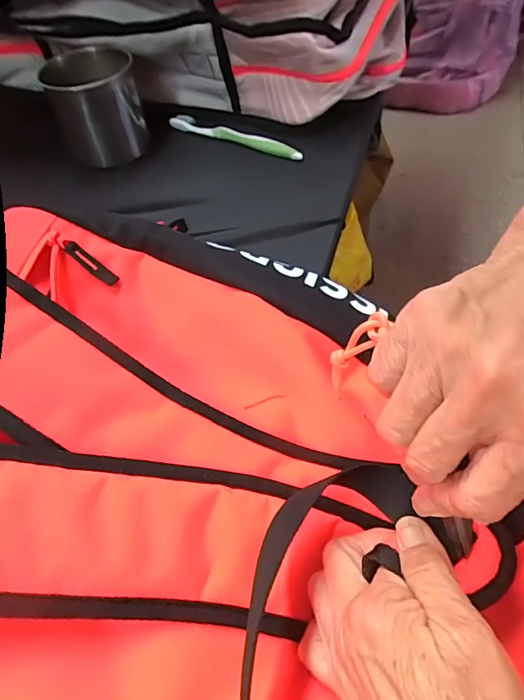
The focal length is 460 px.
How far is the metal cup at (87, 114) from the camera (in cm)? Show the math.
Edge pixels: (79, 48), (107, 168)
Physical size ~ 14.6 cm
Size in the image = sqrt((107 - 79)**2 + (168 - 48)**2) = 123 px
Depth = focal length * physical size / size in the image = 460 * 14.6 / 123 = 54.6 cm
